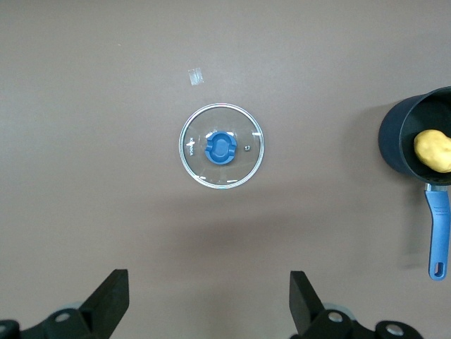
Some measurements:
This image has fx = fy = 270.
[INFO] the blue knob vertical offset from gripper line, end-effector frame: 3 inches up
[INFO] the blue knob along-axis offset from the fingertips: 14 inches
